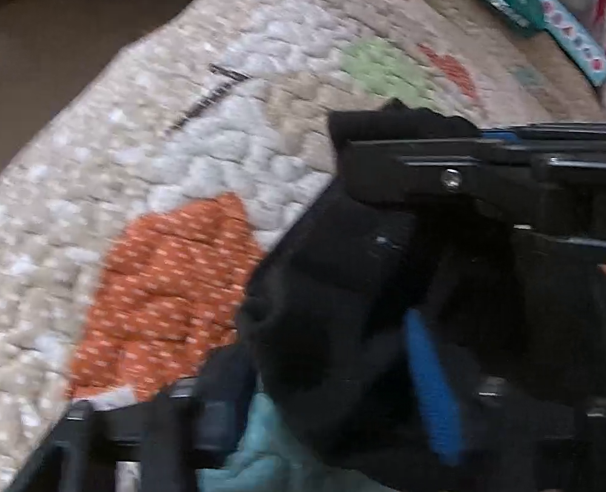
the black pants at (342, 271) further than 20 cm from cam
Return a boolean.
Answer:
False
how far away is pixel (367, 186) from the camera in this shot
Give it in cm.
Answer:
10.7 cm
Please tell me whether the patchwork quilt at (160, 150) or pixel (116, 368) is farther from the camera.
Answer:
The patchwork quilt at (160, 150)
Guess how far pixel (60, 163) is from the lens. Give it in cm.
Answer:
14.8 cm
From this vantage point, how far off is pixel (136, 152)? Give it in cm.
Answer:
15.3 cm
